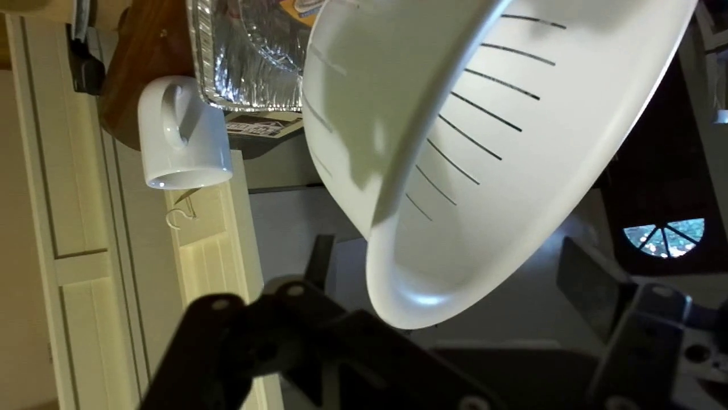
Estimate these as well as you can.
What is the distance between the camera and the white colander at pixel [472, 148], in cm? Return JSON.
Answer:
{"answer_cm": 36.2}
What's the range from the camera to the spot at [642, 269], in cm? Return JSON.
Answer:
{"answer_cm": 390.5}
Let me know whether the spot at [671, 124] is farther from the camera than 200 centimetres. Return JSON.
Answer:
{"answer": true}
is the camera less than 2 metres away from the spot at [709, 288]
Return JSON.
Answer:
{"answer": false}
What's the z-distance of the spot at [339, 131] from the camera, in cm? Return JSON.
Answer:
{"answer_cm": 19.6}
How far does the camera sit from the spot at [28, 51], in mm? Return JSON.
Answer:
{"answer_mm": 1545}
